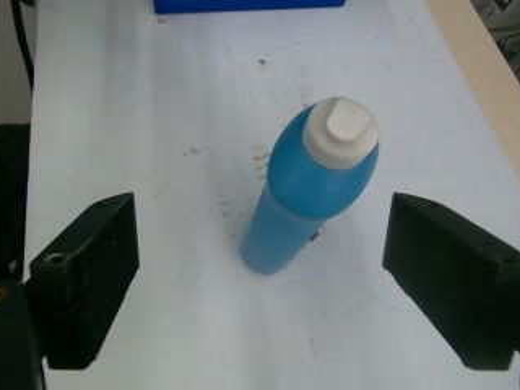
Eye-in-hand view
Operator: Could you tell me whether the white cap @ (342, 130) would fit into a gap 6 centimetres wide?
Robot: yes
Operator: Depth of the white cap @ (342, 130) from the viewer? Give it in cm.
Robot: 15.0 centimetres
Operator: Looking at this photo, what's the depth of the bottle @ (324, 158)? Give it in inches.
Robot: 6.4 inches
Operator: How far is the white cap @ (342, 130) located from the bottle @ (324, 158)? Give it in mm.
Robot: 16 millimetres
